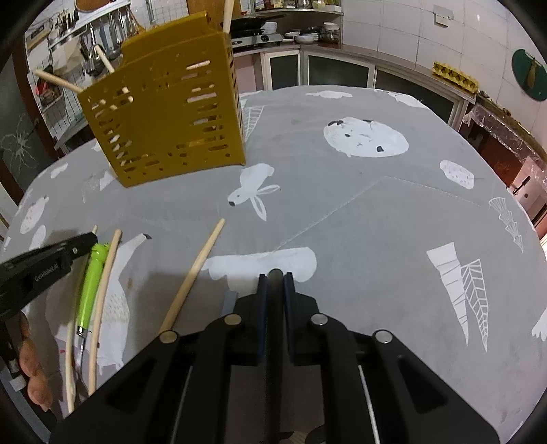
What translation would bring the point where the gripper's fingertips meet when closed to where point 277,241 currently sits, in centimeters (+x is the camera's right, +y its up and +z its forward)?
(0.1, 2.5, 1.7)

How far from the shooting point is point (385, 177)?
17.8 cm

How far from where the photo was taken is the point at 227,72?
0.132 m

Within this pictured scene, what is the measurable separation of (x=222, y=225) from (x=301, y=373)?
115 mm

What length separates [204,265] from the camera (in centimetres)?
13.8

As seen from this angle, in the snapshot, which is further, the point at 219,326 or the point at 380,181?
the point at 380,181

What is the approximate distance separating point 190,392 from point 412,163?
257mm

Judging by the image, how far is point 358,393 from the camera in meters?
0.038

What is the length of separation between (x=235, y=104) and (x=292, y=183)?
0.282 ft

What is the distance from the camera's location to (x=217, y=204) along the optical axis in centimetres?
17.0

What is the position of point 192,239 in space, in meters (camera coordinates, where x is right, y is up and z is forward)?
(-0.062, -0.011, 0.151)

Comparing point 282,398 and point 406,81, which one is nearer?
point 282,398

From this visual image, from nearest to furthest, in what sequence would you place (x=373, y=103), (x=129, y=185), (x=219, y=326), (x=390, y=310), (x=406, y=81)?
1. (x=219, y=326)
2. (x=390, y=310)
3. (x=129, y=185)
4. (x=373, y=103)
5. (x=406, y=81)

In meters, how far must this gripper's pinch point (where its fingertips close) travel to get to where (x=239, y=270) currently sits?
0.026

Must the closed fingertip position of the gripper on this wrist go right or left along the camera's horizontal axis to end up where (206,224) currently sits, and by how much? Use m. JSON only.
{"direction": "left", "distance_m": 0.054}

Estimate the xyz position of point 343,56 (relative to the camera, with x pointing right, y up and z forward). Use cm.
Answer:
(39.8, 96.5, 87.5)

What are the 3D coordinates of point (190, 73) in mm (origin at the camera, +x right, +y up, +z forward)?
(-66, 120, 125)

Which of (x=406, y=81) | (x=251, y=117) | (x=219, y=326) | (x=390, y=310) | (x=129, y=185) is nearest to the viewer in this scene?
(x=219, y=326)

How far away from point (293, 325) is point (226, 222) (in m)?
0.105

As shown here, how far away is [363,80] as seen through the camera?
911 millimetres

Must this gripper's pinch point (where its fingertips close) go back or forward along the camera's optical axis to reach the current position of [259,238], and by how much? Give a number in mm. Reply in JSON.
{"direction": "forward", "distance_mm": 19}

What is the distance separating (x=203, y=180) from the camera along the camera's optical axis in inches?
7.51

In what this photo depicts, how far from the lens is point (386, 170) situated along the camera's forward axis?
18.4 cm

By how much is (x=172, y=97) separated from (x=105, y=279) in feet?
0.535

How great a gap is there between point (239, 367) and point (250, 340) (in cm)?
5.3

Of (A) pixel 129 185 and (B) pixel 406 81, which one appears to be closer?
(A) pixel 129 185

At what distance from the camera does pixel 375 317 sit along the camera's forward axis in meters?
0.108
